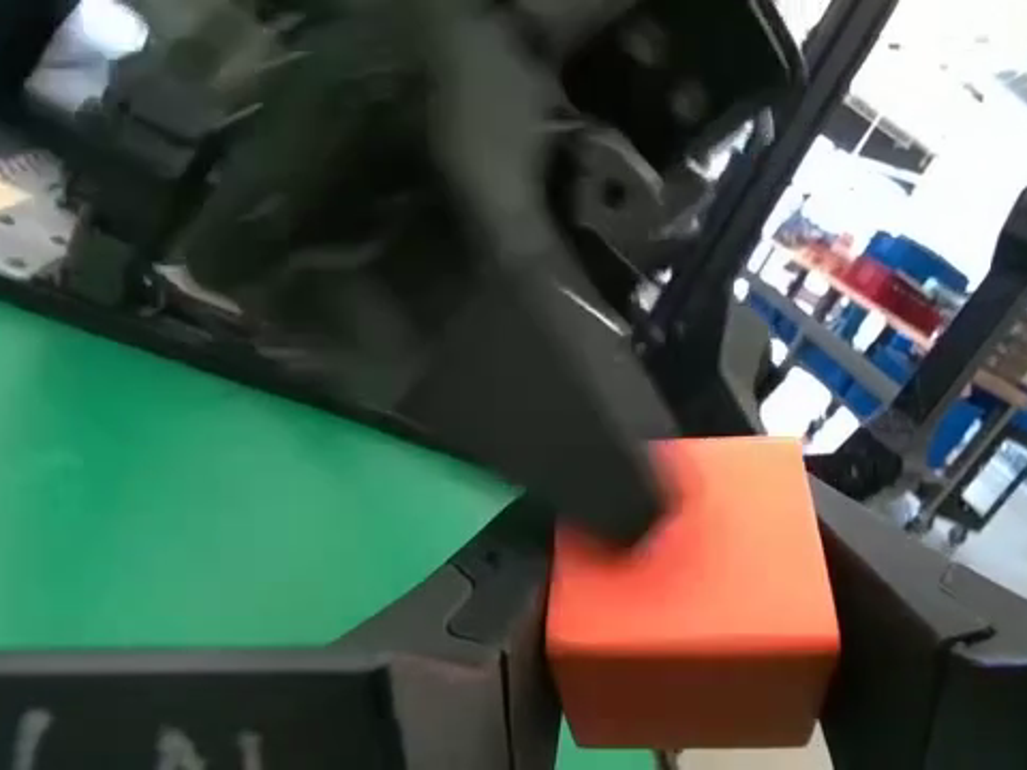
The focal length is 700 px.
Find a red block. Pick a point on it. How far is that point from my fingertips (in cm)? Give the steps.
Where the fingertips would meet: at (666, 513), depth ≈ 11.0 cm
Red block: at (692, 561), depth ≈ 7.6 cm
Ahead = object depth − fingertip depth = 7.6 − 11.0 = -3.4 cm
Right of the fingertips ≈ 0.0 cm
Down from the fingertips ≈ 0.0 cm
Total distance = √(ahead² + right² + down²) = √((-3.4)² + 0.0² + 0.0²) = 3.4 cm
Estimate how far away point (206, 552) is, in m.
0.333
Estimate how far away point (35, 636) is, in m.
0.259
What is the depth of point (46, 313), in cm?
42.2
